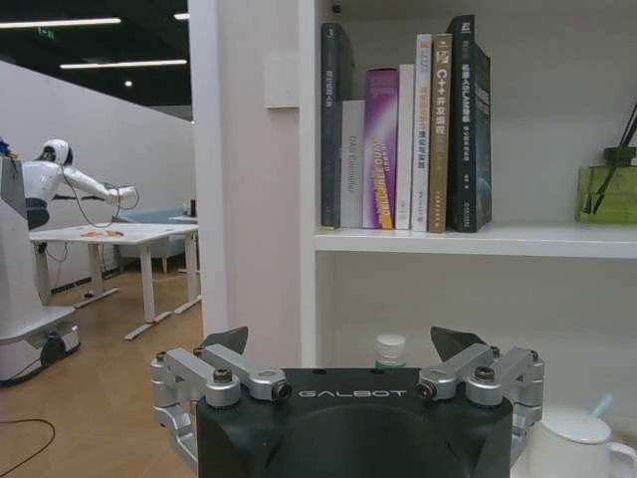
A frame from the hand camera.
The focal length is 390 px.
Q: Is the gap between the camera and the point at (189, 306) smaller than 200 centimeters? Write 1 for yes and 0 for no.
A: 0
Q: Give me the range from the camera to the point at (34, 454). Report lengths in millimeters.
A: 1661 millimeters.
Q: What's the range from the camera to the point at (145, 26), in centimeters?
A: 565.8 centimeters.
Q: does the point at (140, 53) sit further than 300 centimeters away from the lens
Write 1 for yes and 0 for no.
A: 1
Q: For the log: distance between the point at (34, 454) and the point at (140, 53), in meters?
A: 5.774 meters.
